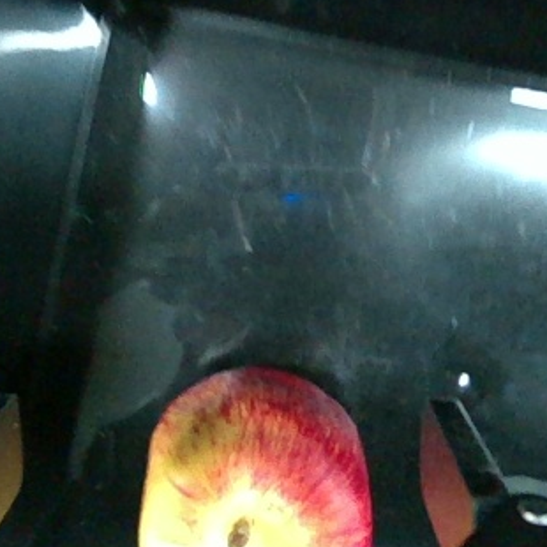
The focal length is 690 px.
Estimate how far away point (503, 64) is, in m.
0.226
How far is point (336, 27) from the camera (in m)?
0.222
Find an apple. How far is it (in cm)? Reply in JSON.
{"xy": [254, 491], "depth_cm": 17.5}
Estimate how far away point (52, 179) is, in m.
0.231
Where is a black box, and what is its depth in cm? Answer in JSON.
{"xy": [6, 209], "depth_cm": 20.3}
